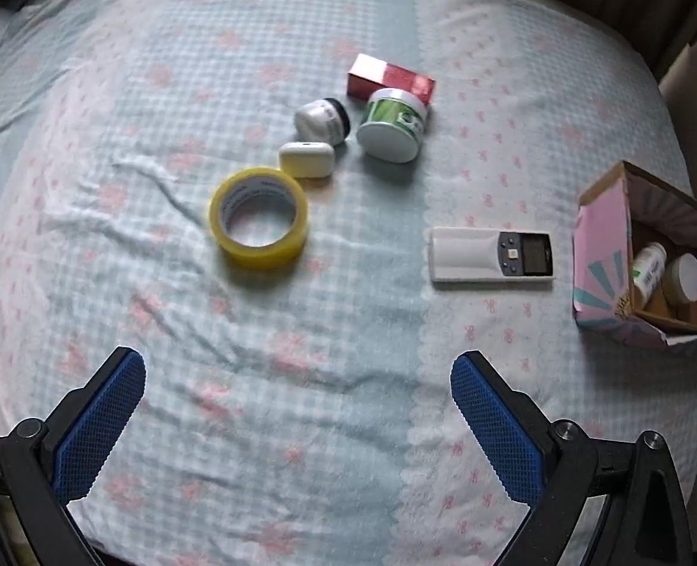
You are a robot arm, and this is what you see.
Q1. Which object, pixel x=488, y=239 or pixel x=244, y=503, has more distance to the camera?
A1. pixel x=488, y=239

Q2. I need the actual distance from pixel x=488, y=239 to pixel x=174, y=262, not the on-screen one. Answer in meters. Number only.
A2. 0.338

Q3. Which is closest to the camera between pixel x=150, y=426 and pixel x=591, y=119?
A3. pixel x=150, y=426

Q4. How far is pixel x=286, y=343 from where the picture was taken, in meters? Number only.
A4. 0.347

